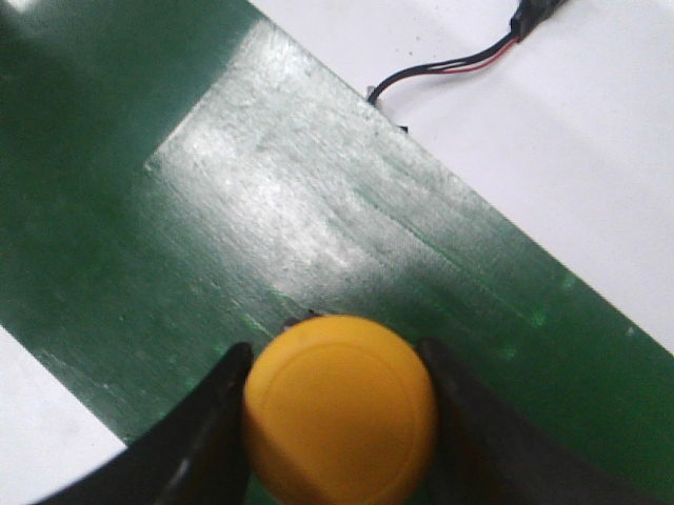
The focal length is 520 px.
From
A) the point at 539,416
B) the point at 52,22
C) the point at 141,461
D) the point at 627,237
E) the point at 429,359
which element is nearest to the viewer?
the point at 141,461

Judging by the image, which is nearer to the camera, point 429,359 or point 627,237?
point 429,359

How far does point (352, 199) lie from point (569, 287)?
79 mm

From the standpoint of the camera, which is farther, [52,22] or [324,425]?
[52,22]

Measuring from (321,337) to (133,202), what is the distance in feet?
0.399

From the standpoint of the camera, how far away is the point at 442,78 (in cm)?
25.8

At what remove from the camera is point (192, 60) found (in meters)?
0.191

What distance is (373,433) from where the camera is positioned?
0.289 feet

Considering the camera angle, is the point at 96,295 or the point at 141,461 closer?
the point at 141,461

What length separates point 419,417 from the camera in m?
0.090

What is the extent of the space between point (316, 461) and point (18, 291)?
151mm

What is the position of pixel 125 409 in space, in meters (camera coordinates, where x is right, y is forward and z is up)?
(-0.072, 0.181, -0.059)

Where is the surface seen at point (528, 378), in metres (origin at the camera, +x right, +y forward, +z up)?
(0.064, 0.173, -0.046)

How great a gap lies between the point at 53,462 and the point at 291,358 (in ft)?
0.729

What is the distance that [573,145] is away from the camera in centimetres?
25.2

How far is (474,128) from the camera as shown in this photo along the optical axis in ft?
0.835

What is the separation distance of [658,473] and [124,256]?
0.633 ft

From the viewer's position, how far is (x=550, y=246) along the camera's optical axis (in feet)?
0.808

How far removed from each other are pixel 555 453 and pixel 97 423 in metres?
0.239

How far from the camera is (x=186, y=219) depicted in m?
0.186

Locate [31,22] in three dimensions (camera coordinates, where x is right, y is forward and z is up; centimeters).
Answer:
(-11.4, 19.7, 8.2)

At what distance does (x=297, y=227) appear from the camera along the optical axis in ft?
0.601

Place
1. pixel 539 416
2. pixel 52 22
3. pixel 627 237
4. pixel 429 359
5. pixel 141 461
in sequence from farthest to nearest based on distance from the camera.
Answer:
pixel 627 237 → pixel 52 22 → pixel 539 416 → pixel 429 359 → pixel 141 461
